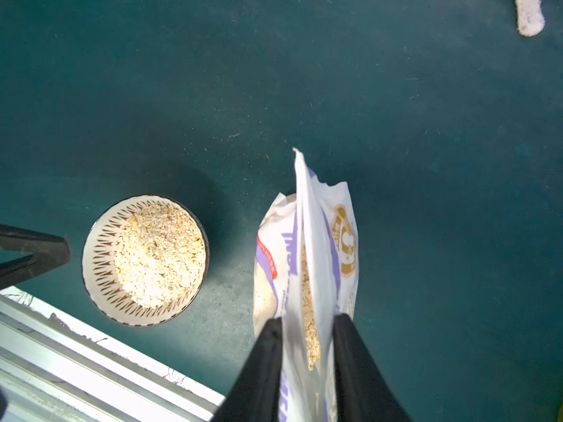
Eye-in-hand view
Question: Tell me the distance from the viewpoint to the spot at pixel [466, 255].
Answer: Approximately 10.9 in.

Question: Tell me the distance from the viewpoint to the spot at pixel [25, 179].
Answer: Approximately 12.1 in.

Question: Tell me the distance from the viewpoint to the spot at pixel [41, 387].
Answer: Approximately 11.4 in.

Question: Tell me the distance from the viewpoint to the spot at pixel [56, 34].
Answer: Approximately 12.4 in.

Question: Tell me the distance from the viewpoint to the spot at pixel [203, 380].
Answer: Approximately 11.3 in.

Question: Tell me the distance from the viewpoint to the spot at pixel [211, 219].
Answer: Approximately 11.6 in.

